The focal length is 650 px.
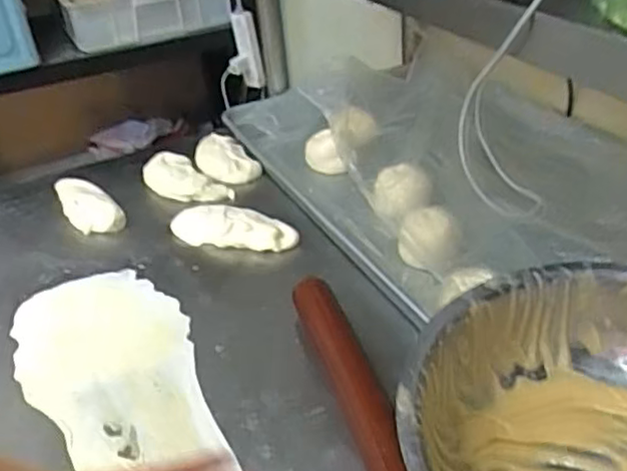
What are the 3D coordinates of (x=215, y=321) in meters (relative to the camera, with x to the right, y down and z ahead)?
(-0.101, 0.088, 0.672)

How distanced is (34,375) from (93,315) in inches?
3.71

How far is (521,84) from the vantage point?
84.1cm

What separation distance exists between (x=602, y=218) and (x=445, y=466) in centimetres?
31.4

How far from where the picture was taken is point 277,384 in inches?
23.21

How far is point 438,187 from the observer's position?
0.721 meters

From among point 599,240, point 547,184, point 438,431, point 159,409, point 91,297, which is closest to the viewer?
point 438,431

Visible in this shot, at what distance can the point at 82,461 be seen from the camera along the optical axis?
0.534 metres

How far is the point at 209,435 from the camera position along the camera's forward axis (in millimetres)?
549

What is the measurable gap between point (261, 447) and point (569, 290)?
288 mm

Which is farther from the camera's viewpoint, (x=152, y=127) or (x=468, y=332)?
(x=152, y=127)

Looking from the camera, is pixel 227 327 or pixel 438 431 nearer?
pixel 438 431

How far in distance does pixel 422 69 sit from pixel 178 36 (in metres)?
0.852

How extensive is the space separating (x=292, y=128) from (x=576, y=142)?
0.404 metres

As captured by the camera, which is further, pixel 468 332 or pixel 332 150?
pixel 332 150

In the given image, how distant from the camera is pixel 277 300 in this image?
69.2cm

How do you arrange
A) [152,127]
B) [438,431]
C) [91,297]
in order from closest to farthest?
1. [438,431]
2. [91,297]
3. [152,127]

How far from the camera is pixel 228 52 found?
5.752ft

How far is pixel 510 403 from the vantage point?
531mm

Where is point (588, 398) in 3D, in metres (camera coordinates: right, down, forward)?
(0.228, 0.135, 0.539)

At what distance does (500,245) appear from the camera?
2.147 feet

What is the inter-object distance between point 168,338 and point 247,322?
80 mm

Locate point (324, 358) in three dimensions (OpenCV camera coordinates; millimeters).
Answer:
(10, 116, 613)
